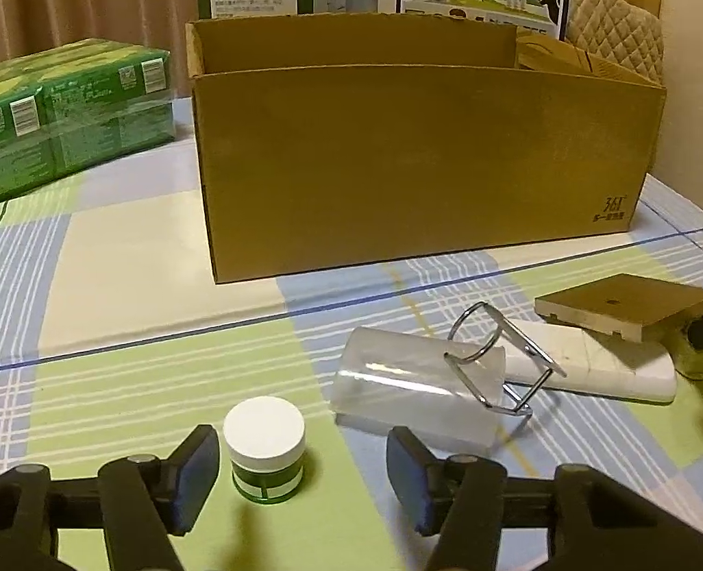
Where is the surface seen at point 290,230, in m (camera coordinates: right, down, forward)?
(-0.035, -0.032, 0.292)

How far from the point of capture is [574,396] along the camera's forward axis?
0.24 meters

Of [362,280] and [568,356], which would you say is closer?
[568,356]

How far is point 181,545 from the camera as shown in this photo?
0.550 feet

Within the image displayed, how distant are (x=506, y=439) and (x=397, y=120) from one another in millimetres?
172

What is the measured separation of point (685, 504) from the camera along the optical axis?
7.31 inches

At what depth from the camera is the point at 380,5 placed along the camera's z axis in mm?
686

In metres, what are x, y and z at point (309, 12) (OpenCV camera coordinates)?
(-0.034, -0.254, 0.427)

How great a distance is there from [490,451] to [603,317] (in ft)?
0.30

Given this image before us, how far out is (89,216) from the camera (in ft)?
1.19

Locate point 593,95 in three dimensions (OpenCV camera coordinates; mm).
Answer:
(161, -125, 293)

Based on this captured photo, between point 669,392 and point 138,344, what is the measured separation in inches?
11.33

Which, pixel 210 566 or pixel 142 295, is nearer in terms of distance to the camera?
pixel 210 566

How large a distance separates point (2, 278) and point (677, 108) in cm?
112.9

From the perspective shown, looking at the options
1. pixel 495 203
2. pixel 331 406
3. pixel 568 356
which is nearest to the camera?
pixel 331 406

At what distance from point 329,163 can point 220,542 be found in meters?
0.20

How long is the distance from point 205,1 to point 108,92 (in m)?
0.14

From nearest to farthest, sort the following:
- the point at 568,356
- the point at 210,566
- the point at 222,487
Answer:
the point at 210,566 → the point at 222,487 → the point at 568,356

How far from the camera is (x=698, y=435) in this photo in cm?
21.8

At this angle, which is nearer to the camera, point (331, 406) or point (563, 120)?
point (331, 406)

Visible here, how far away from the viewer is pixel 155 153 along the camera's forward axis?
463mm

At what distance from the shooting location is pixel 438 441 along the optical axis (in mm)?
213

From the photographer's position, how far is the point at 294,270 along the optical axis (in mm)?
311
